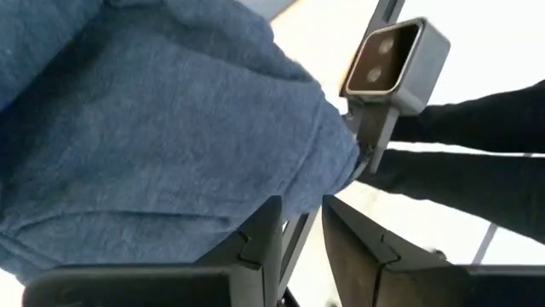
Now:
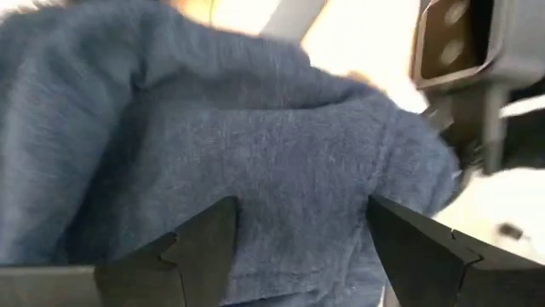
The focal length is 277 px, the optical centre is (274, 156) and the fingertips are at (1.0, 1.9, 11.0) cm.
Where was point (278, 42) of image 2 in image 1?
[252, 11]
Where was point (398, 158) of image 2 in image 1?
[325, 133]
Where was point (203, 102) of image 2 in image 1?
[172, 39]
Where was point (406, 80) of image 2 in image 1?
[337, 87]
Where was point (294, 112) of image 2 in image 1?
[249, 71]
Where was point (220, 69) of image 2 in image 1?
[194, 16]
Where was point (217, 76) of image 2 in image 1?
[190, 21]
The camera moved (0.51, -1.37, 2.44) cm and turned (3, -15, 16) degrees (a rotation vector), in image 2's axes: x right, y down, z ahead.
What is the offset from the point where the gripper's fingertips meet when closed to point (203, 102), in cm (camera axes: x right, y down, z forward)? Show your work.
In image 1: (172, 39)
Lens distortion: small
Corrected for the turn = (172, 39) rotated by (-3, 15, -16) degrees = (226, 83)
Shift in x = 226 - 203 = 23 px
Pixels from centre = 226 - 274 = -48 px
Depth = (focal length · move right - pixels from centre · move ahead) / shift = (277 · 0.51 - (-48) · 2.44) / 23 = (141.27 - (-117.12)) / 23 = 258.39 / 23 = 11.2 cm
Right of the camera = (x - centre x) · depth / focal length = (203 - 274) · 11.2 / 277 = -2.9 cm
Down from the camera = (y - centre y) · depth / focal length = (102 - 156) · 11.2 / 277 = -2.2 cm
From the fingertips = (right, down, depth) - fingertips = (-2.9, -2.2, 11.2) - (1.0, 1.9, 11.0) = (-3.9, -4.1, 0.2) cm
Between the fingers? no
